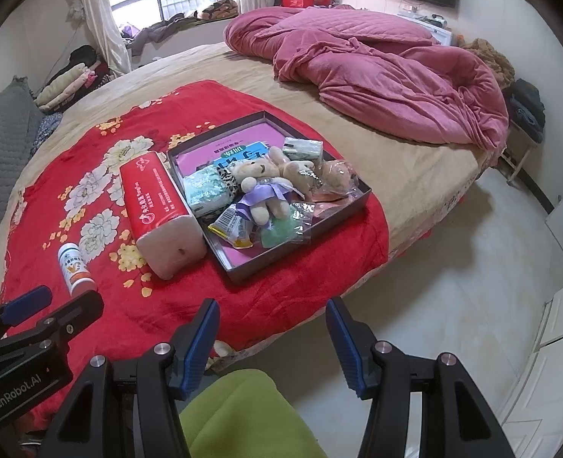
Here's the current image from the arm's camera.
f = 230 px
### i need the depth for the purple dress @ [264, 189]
25.5 centimeters

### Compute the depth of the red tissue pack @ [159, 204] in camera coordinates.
24.4 centimeters

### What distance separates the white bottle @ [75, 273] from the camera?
24.3 centimeters

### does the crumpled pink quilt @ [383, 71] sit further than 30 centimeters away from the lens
yes

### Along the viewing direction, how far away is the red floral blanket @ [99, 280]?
27.7 centimeters

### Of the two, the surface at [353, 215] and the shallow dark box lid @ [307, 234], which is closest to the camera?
the shallow dark box lid @ [307, 234]

